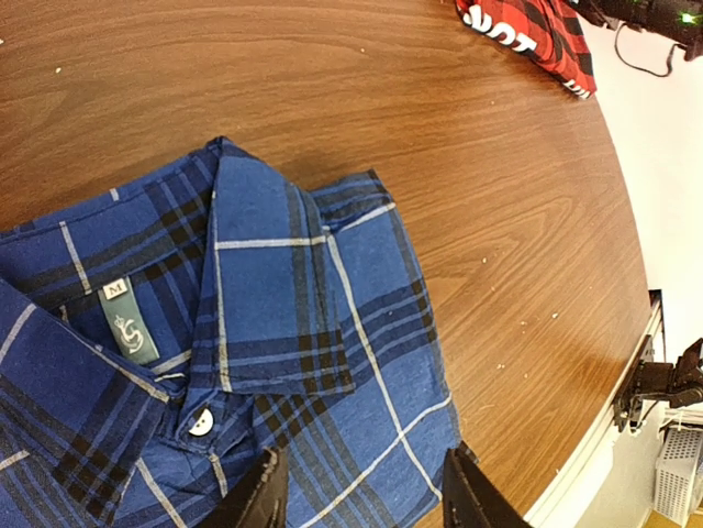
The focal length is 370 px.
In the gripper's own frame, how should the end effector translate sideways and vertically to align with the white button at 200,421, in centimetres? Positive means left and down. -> 6.8, 2.4
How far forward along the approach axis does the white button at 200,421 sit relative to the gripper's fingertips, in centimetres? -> 3.5
